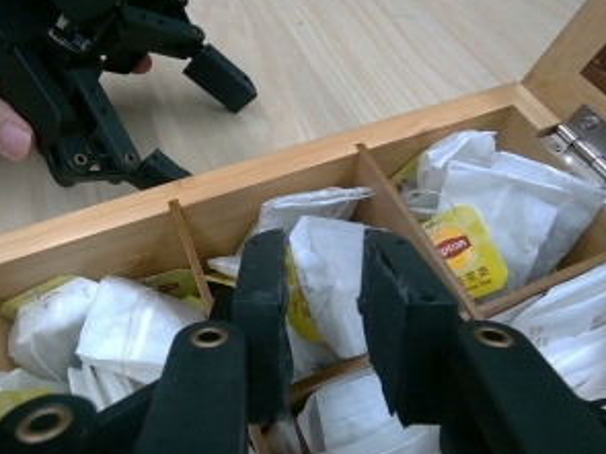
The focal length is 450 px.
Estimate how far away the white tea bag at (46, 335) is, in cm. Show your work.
Physical size ≈ 3.0 cm
Edges: (35, 374), (61, 285)
Size in pixels = √((61 - 35)² + (374 - 285)²) = 93 px
Depth = focal length · physical size / size in pixels = 450 · 3.0 / 93 = 14.5 cm
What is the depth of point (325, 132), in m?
0.271
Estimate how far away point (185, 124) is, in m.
0.272
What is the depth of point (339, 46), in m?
0.318
